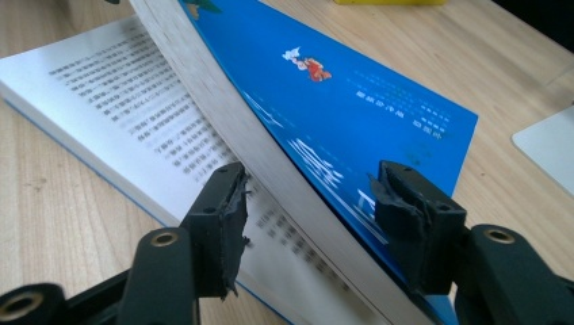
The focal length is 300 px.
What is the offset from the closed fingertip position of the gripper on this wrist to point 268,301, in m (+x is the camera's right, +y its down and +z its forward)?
(-0.017, 0.057, 0.022)

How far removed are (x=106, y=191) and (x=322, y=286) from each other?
120 mm

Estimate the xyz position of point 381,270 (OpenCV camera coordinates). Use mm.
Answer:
(28, 32, 88)

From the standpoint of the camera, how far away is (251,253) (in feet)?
0.473

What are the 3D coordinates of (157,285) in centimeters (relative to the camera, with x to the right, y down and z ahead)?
(-2.2, 2.1, 5.0)

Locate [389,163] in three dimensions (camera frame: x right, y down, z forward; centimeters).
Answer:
(3.6, 0.0, 10.3)

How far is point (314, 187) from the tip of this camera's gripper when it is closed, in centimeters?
0.7

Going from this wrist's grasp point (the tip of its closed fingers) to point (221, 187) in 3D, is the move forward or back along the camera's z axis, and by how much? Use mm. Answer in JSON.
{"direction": "back", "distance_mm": 30}

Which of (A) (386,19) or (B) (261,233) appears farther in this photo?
(A) (386,19)

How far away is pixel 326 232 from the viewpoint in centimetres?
9.7

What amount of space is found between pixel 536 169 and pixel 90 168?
29.4 cm

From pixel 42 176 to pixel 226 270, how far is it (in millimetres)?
139

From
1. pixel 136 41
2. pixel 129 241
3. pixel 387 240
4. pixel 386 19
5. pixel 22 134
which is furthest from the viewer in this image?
pixel 386 19

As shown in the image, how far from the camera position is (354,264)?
0.093 meters

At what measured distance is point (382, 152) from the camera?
175mm

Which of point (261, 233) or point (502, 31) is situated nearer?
point (261, 233)

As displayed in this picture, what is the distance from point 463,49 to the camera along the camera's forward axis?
300mm

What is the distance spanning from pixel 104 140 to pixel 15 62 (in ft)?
0.280

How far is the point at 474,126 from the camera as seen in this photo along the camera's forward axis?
0.221 m

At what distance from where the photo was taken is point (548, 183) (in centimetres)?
20.7

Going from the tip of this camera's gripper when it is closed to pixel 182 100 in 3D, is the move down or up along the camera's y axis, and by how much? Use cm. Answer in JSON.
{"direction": "up", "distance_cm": 4.6}

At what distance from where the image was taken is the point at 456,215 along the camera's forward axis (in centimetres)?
6.9

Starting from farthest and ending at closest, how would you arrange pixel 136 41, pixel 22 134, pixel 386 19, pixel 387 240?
pixel 386 19 > pixel 136 41 > pixel 22 134 > pixel 387 240

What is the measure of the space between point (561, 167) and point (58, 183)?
12.94 inches

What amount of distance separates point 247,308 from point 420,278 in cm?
8.5

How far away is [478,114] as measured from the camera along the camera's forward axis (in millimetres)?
239

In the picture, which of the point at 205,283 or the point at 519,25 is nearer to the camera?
the point at 205,283
